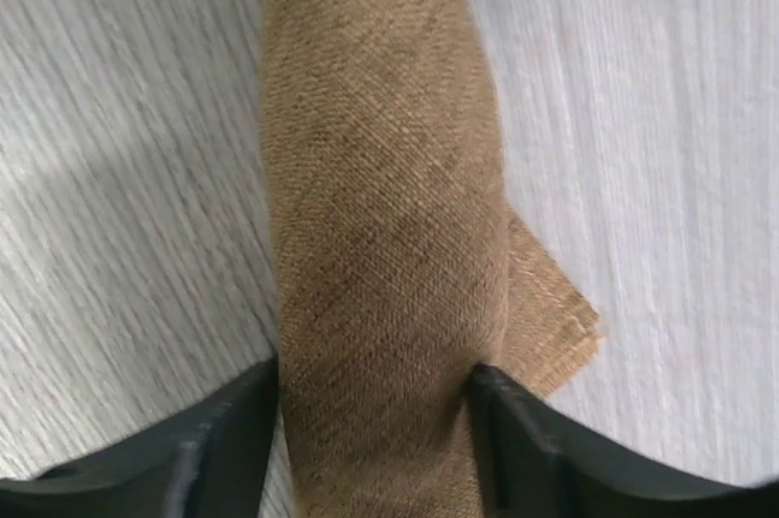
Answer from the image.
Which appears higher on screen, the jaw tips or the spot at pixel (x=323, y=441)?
The jaw tips.
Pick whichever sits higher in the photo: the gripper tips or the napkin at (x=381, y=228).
The napkin at (x=381, y=228).
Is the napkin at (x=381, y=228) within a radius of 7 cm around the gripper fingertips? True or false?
True.
